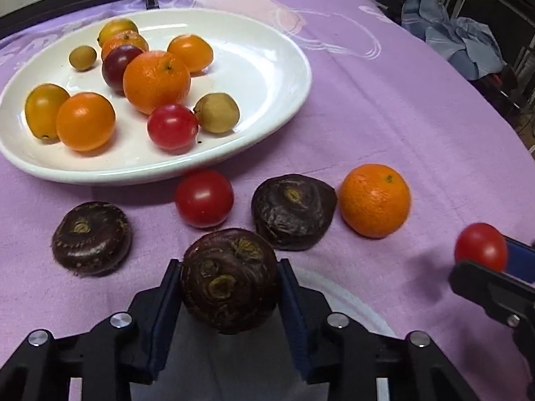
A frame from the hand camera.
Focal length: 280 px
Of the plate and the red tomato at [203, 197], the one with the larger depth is the plate.
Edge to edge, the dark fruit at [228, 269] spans 3.7 centimetres.
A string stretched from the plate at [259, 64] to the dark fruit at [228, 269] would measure 19.7 centimetres.
